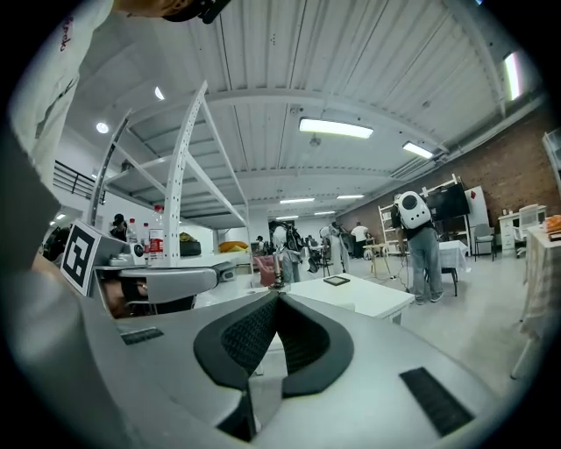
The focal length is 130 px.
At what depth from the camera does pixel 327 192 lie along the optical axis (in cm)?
497.7

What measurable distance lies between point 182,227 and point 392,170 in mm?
7489

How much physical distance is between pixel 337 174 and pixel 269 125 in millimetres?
2234

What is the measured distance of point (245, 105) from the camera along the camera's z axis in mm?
1384

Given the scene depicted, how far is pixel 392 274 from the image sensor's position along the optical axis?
2.308 metres

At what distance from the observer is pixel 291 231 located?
2.049 metres

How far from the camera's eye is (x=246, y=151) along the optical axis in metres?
2.319

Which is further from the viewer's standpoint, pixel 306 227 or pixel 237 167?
pixel 306 227

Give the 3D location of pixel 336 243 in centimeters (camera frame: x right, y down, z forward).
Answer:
(115.6, 40.5, 266.6)

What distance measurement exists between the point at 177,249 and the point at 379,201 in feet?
19.284

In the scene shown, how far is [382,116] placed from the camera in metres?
1.349

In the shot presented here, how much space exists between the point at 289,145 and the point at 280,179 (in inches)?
51.93

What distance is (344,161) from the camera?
9.774 feet

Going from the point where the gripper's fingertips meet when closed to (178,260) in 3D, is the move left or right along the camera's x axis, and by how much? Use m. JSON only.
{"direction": "left", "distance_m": 0.316}

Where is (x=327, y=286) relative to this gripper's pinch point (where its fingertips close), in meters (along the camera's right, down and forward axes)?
(0.283, 0.319, 0.622)

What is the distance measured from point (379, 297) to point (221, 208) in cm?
128.5

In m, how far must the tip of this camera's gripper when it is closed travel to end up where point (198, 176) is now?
0.644

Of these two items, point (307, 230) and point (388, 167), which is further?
point (307, 230)

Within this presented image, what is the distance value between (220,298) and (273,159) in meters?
2.662

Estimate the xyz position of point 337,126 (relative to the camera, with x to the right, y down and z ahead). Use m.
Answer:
(0.773, -1.333, 1.496)

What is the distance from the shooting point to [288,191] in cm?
450.3

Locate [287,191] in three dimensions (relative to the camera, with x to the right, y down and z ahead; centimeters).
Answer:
(22.9, -112.2, 449.0)

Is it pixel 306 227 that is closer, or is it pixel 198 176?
pixel 198 176

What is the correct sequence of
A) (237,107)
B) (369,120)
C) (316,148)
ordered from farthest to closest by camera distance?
(316,148) → (369,120) → (237,107)

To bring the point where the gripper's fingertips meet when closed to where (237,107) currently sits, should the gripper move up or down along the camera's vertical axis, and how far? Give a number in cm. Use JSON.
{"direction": "up", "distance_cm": 160.8}

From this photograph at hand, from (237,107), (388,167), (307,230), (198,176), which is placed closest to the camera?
(198,176)

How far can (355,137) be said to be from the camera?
83.44 inches
